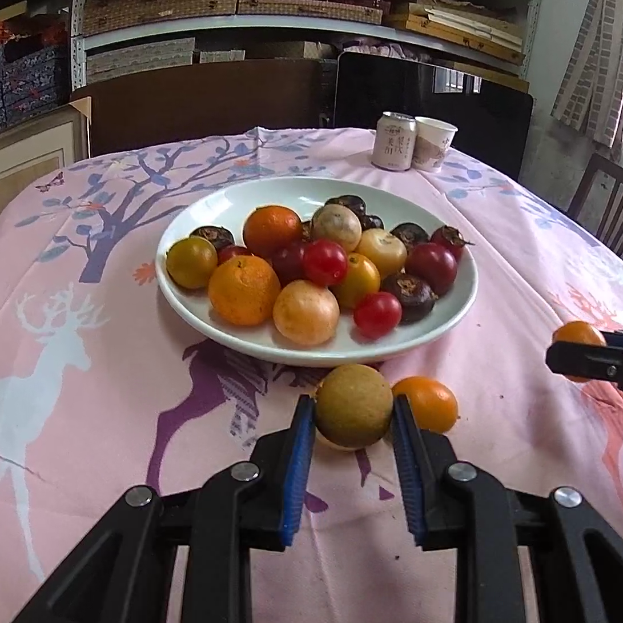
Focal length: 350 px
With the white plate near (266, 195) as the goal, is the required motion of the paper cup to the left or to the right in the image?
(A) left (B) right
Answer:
A
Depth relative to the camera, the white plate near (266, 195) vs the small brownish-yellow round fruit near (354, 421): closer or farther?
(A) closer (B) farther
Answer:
B
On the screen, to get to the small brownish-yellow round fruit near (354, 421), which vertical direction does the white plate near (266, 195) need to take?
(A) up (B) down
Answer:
B
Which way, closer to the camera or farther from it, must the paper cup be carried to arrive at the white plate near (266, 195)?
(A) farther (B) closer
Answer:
B
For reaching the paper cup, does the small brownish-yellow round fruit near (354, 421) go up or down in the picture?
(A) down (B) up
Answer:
B
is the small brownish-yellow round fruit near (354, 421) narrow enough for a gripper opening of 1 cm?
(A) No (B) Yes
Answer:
A
